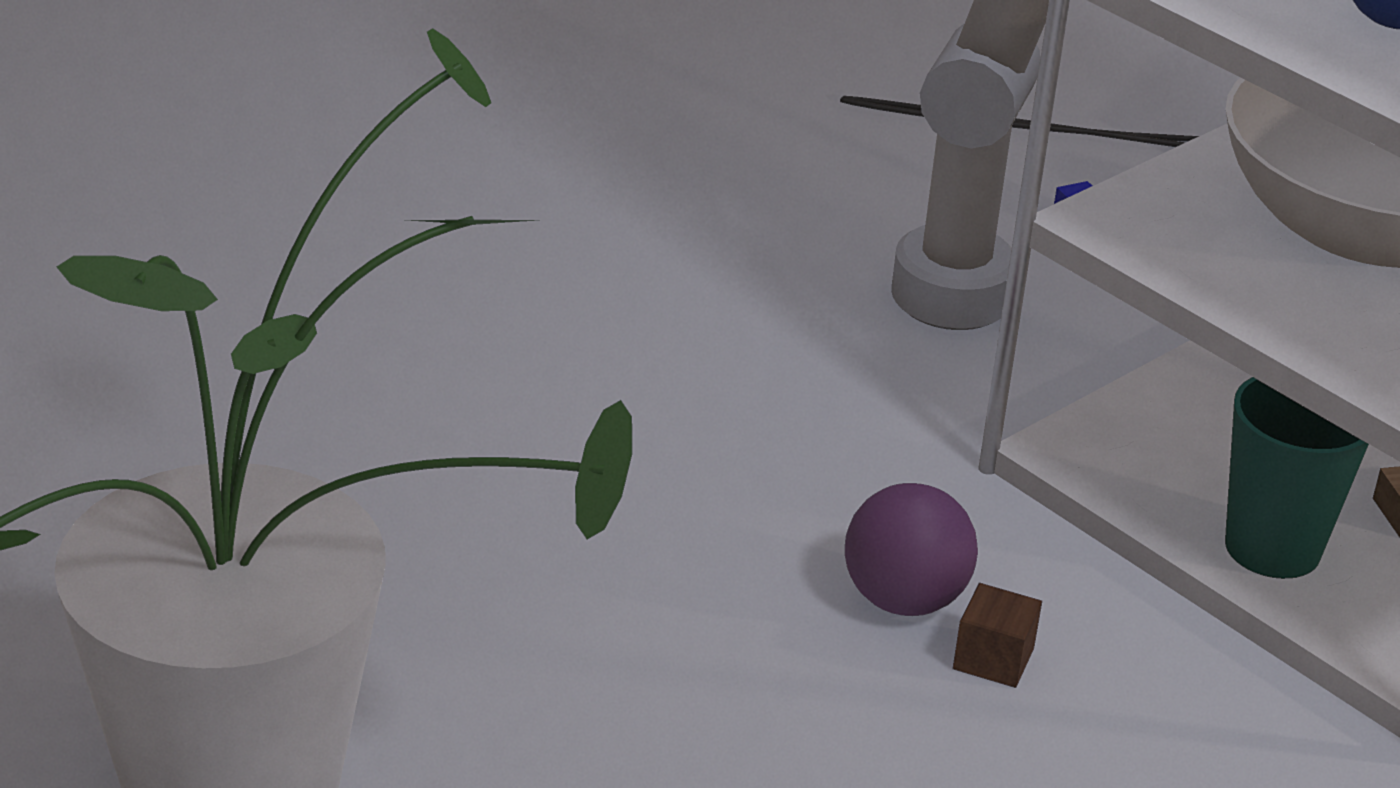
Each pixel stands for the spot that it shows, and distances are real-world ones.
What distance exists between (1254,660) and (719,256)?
44.1cm

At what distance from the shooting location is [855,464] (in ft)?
4.86

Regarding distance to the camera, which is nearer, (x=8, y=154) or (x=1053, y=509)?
(x=1053, y=509)

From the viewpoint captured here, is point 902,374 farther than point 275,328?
Yes

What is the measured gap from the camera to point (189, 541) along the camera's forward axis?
1.19 m

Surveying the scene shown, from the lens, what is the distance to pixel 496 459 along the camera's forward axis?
1129mm

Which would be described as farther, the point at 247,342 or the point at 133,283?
the point at 247,342

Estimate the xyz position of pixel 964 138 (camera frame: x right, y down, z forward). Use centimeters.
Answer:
(14.8, -14.3, 152.4)

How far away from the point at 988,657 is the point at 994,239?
1.102ft

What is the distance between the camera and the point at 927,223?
1.58m

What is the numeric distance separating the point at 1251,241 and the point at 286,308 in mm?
550

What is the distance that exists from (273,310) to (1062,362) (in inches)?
22.90

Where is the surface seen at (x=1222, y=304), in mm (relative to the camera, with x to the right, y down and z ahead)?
(256, -44, 1336)

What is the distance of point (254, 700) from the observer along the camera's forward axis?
1.14 m

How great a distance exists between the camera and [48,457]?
1.44m

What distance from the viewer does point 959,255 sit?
5.175ft

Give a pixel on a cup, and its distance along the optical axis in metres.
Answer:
(1285, 482), 1.354 metres

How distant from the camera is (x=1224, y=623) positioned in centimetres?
138.9
